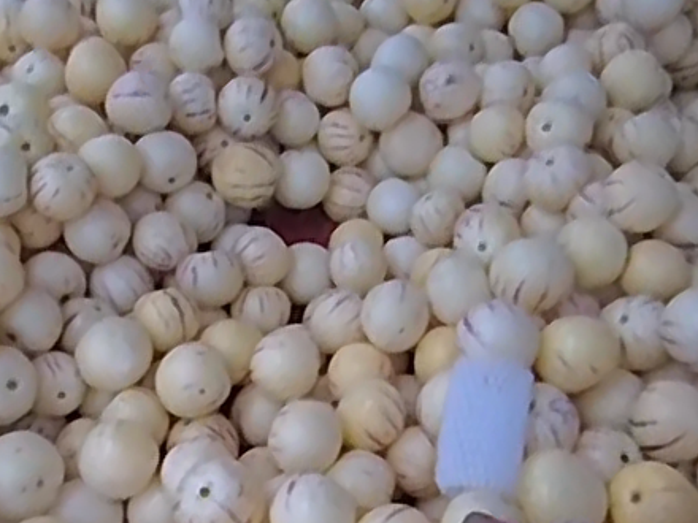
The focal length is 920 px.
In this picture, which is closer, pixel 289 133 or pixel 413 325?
pixel 413 325

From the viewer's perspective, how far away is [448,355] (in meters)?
0.635

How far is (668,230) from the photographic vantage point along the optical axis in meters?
0.668

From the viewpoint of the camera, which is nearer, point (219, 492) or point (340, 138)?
point (219, 492)

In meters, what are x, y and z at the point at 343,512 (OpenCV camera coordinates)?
(-0.003, 0.145, 0.530)

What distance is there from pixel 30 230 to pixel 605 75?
1.663 feet

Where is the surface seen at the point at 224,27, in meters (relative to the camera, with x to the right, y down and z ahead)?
(-0.109, -0.204, 0.794)

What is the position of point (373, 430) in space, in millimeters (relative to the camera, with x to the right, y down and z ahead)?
(16, 108, 589)

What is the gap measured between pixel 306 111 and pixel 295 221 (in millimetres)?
98

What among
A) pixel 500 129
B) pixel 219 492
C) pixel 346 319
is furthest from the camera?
pixel 500 129

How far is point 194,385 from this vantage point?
24.45 inches

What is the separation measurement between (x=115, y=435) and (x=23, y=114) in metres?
0.253

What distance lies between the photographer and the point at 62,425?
0.651 metres

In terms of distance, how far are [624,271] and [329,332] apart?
0.212m

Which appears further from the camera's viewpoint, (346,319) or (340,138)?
(340,138)

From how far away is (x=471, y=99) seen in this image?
2.594 ft

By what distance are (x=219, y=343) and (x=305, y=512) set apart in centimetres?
17.8

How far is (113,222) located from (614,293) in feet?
1.207

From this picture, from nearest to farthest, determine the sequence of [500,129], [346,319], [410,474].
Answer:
[410,474] → [346,319] → [500,129]

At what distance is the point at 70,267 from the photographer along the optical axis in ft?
2.240

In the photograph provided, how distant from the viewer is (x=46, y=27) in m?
0.786

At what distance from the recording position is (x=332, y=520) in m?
0.526

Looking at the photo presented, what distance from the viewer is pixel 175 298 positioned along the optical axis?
65.4cm
